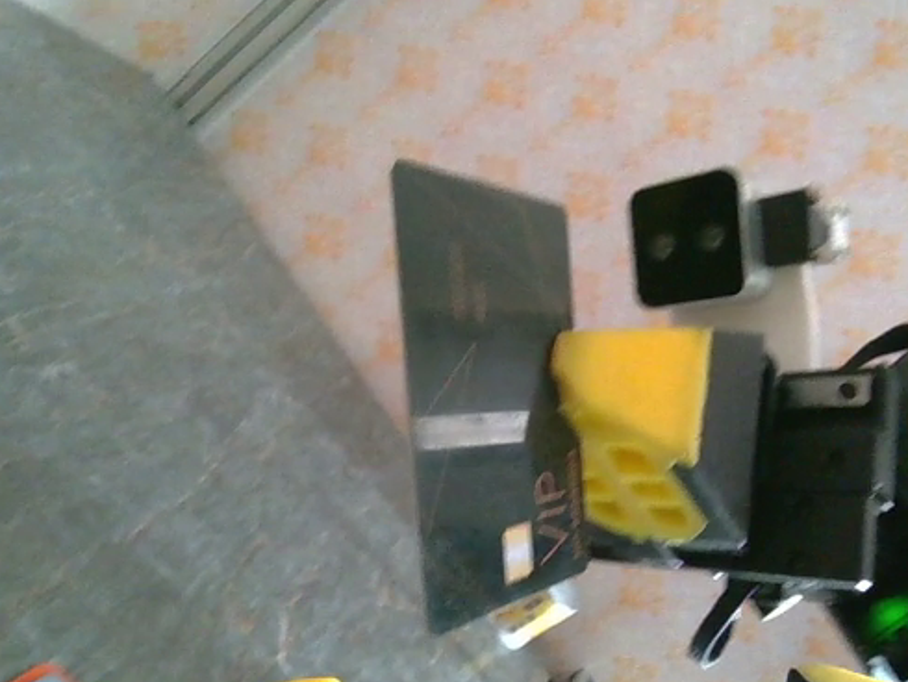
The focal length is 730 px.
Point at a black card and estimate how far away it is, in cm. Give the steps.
Pixel: (484, 249)
Edge pixels: (478, 184), (505, 602)
Apparent size = sqrt((505 - 478)^2 + (602 - 184)^2) = 419 px
True size ≈ 8.3 cm
Distance = focal length * true size / apparent size = 730 * 8.3 / 419 = 14.5 cm
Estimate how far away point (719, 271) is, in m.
0.233
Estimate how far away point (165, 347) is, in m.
0.471
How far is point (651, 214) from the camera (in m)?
0.242
